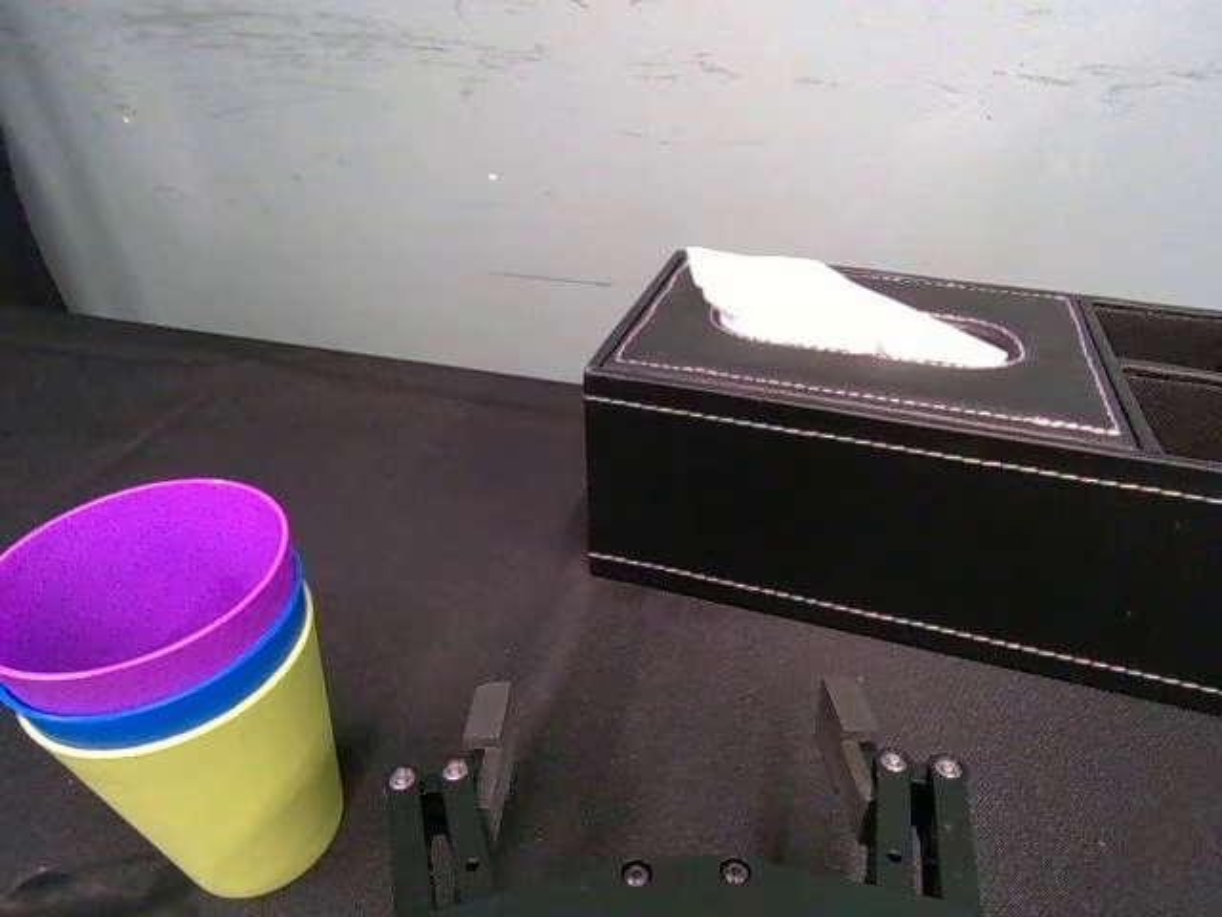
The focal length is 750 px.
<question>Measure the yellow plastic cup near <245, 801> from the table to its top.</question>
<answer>8.1 centimeters.</answer>
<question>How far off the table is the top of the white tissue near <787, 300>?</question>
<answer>11.3 centimeters.</answer>
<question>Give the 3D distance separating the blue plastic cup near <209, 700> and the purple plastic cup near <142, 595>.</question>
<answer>5.7 centimeters.</answer>
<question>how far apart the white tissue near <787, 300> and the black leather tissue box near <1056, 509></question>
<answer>11.4 centimeters.</answer>
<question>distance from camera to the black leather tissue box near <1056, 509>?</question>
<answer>22.9 centimeters.</answer>
